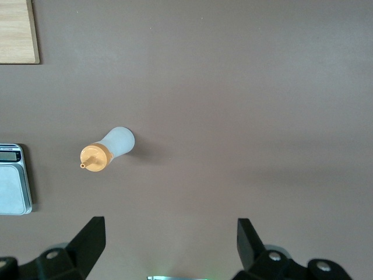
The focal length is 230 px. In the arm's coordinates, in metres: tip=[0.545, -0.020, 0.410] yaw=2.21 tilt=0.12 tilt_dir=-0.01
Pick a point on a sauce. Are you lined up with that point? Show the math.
Sauce: pixel (109, 152)
Where the gripper would land: (193, 130)
Gap right in the picture ≈ -0.160 m
Gap up in the picture ≈ -0.019 m
Picture right, in the arm's axes = (cos(yaw), sin(yaw)) = (cos(2.21), sin(2.21)) = (-0.597, 0.803)
Picture up, in the arm's axes = (-sin(yaw), cos(yaw)) = (-0.803, -0.597)
Move = gap right * picture right + gap up * picture up = -0.160 * (-0.597, 0.803) + (-0.019) * (-0.803, -0.597) = (0.111, -0.117) m
Goal = tip + move = (0.545, -0.020) + (0.111, -0.117) = (0.656, -0.137) m
Distance to move = sqrt(0.111^2 + (-0.117)^2) = 0.161 m
Lined up (within 0.02 m)? 0.161 >= 0.02, so no
